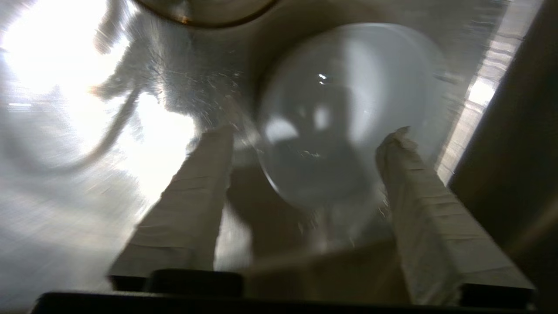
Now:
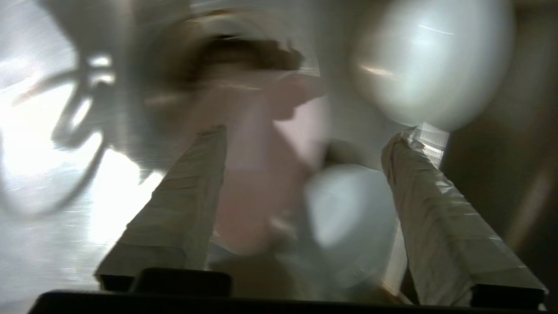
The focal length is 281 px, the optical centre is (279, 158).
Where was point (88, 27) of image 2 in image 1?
out of view
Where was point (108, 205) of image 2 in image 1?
[28, 86]
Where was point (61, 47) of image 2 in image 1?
out of view
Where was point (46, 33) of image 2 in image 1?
out of view
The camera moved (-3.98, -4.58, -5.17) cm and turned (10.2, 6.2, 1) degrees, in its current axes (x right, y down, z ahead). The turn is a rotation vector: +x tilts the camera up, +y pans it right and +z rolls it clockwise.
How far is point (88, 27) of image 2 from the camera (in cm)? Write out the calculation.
Same point in image 1: out of view, so can't triangulate
Depth by eye ~ 16.1 cm
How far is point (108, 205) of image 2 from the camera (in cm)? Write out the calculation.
Same point in image 1: (28, 86)
Lens distortion: small
Corrected for the turn = (28, 86) rotated by (-10.2, -6.2, -1) degrees = (-25, 137)
Shift in x = -25 - 108 = -133 px
Pixels from centre = -25 - 279 = -304 px
Depth = (focal length * move right - pixels from centre * move ahead) / shift = (281 * (-3.98) - (-304) * (-5.17)) / (-133) = (-1118.38 - 1571.68) / (-133) = -2690.06 / (-133) = 20.2 cm
